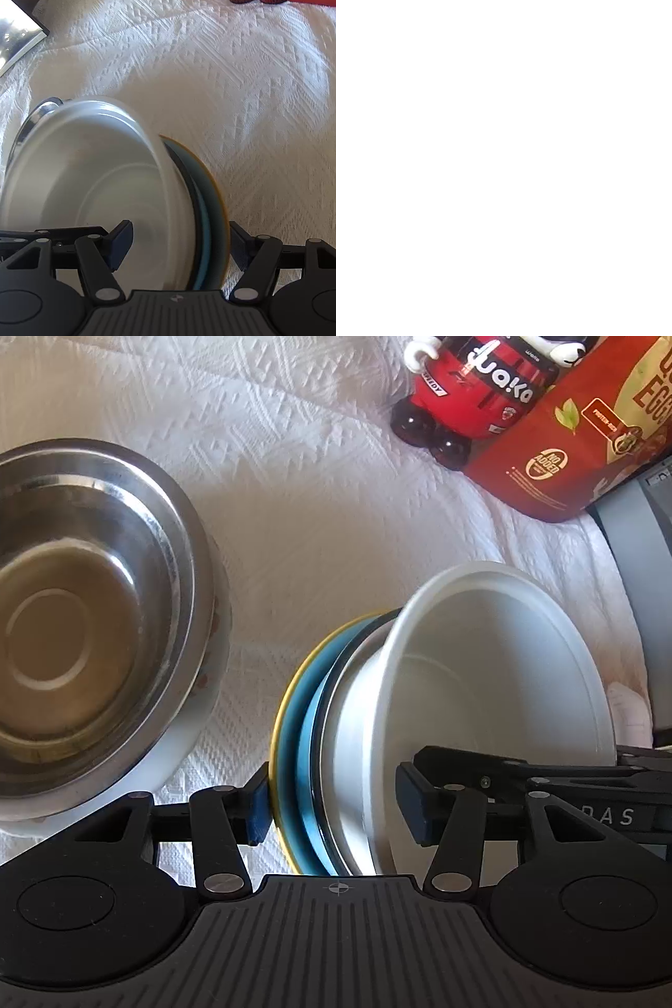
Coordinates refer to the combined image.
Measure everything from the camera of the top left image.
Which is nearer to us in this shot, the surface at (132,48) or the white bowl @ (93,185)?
The white bowl @ (93,185).

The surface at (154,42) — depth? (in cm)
~29.5 cm.

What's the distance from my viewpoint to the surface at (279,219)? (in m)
~0.160 m.

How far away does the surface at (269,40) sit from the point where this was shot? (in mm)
~205 mm.

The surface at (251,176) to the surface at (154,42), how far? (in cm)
~23.2 cm.

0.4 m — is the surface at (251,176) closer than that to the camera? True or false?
True.

